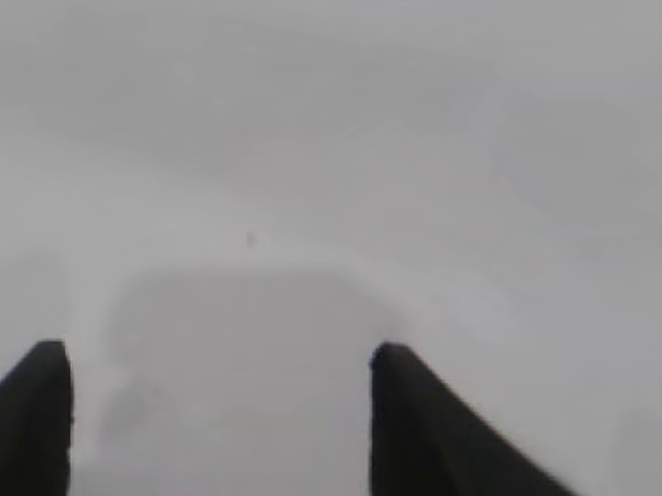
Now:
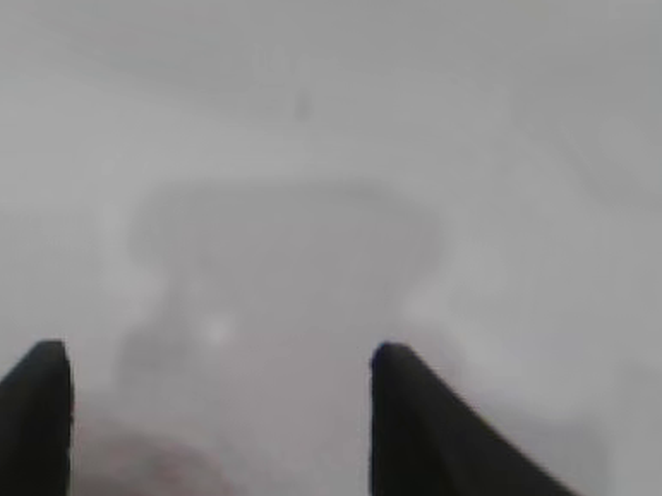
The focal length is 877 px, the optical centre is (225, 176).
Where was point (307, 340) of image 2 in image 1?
[254, 471]
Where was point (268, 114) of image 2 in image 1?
[213, 245]
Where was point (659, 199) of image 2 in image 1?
[584, 323]
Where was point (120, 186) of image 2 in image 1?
[70, 319]
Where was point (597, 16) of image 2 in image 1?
[518, 149]
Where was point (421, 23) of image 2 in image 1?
[355, 157]
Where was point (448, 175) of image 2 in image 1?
[386, 303]
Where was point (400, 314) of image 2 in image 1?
[344, 442]
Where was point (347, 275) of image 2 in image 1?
[292, 404]
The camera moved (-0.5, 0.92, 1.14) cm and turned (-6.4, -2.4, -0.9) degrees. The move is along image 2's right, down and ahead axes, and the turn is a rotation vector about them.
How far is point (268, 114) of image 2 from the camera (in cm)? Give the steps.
In image 1: (213, 245)
Lens distortion: small
Without the rotation = (213, 245) rotated by (6.4, 2.4, 0.9) degrees = (249, 147)
Shift in y = 147 − 114 = 33 px
Pixels from centre = 147 − 176 = -29 px
Depth = (focal length × move down − pixels from centre × move ahead) ÷ shift = (877 × 0.92 − (-29) × 1.14) ÷ 33 = (806.84 − (-33.06)) ÷ 33 = 839.9 ÷ 33 = 25.5 cm
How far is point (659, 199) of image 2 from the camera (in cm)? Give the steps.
In image 1: (584, 323)
Lens distortion: small
Without the rotation = (584, 323) rotated by (6.4, 2.4, 0.9) degrees = (621, 231)
Shift in x = 621 − 659 = -38 px
Pixels from centre = 621 − 225 = 396 px
Depth = (focal length × move right − pixels from centre × move ahead) ÷ shift = (877 × (-0.5) − 396 × 1.14) ÷ (-38) = (-438.5 − 451.44) ÷ (-38) = -889.94 ÷ (-38) = 23.4 cm
